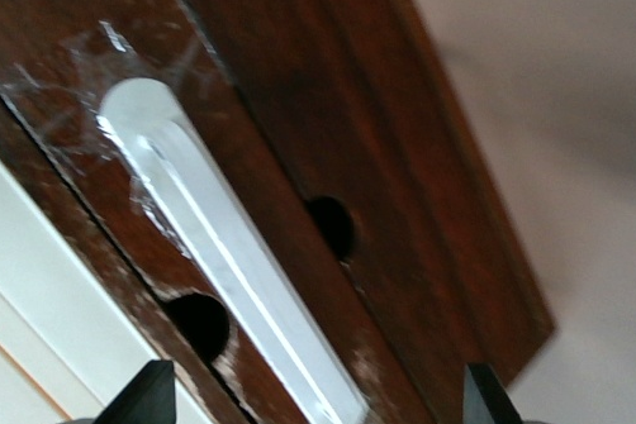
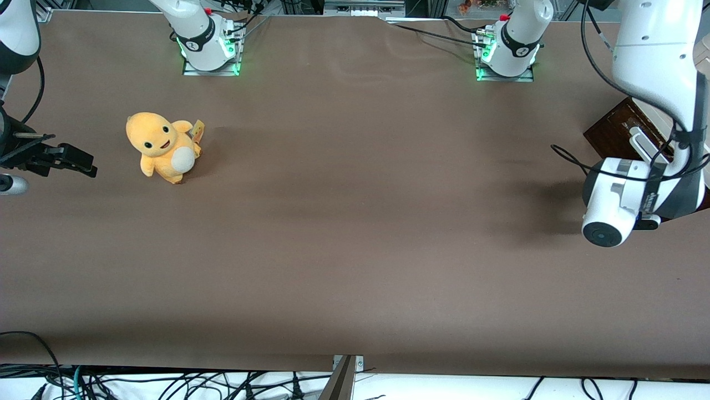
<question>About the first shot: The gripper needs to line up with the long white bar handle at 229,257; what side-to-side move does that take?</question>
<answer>left 45 mm</answer>
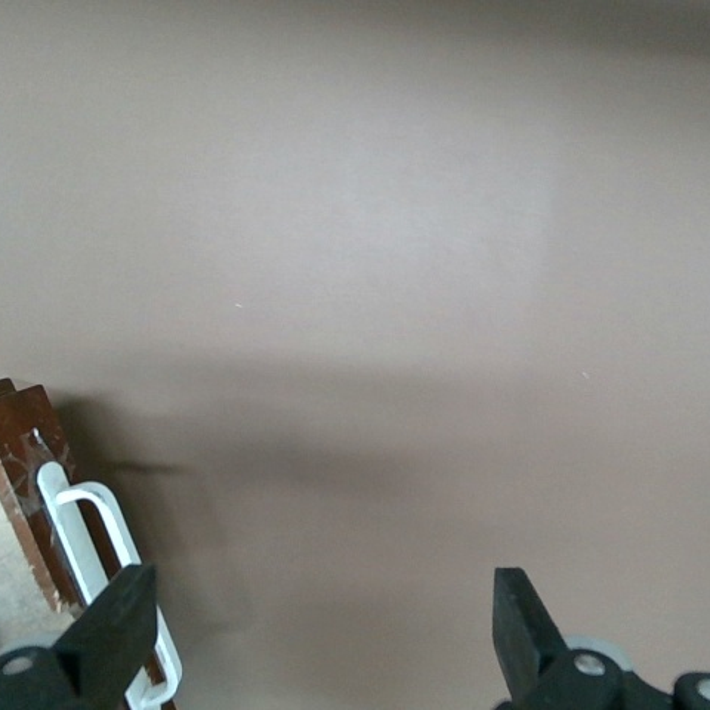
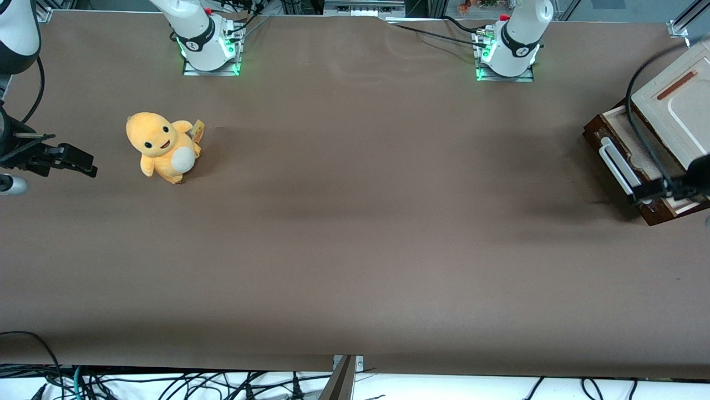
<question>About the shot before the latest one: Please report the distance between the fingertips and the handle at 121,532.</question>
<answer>324 mm</answer>
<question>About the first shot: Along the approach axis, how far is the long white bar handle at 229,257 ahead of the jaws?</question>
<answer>69 mm</answer>
